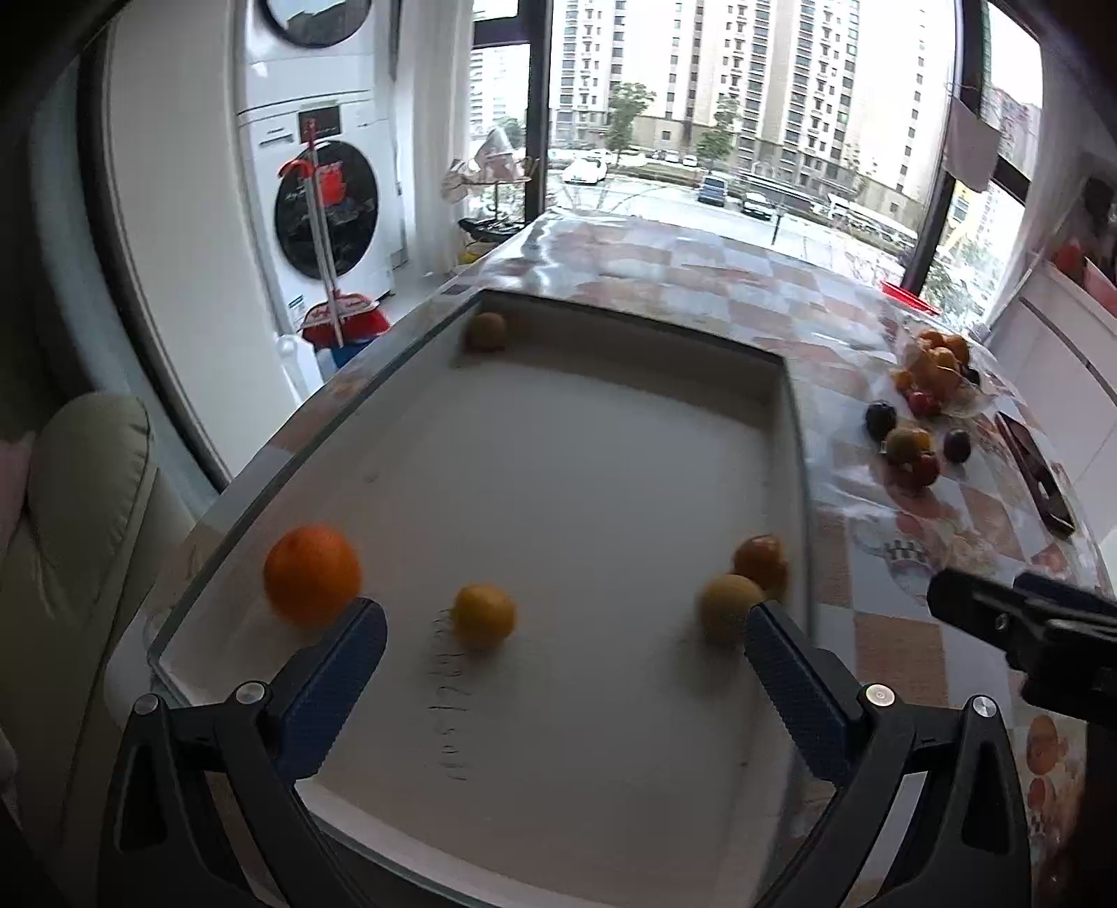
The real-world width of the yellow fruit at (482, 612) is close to 2cm.
